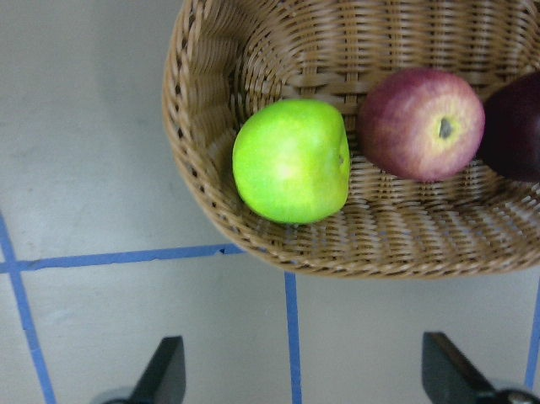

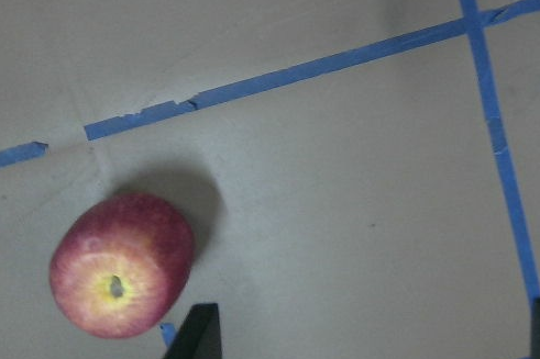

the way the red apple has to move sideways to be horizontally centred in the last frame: right.
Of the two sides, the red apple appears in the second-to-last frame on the right.
